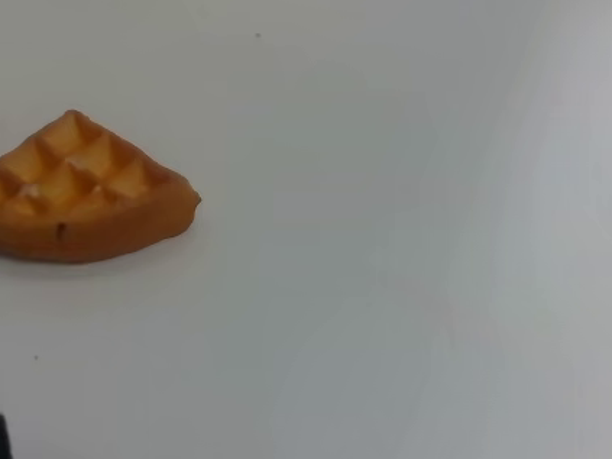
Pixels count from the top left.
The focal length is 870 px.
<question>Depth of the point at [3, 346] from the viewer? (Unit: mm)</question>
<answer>404 mm</answer>
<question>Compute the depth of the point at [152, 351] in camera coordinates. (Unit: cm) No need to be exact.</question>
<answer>40 cm</answer>
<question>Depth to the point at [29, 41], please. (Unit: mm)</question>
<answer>521 mm</answer>
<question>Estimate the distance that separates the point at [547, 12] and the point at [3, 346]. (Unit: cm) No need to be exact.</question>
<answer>36 cm</answer>
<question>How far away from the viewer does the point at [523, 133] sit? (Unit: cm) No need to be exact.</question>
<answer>47 cm</answer>
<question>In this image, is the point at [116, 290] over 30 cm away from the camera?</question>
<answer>yes</answer>
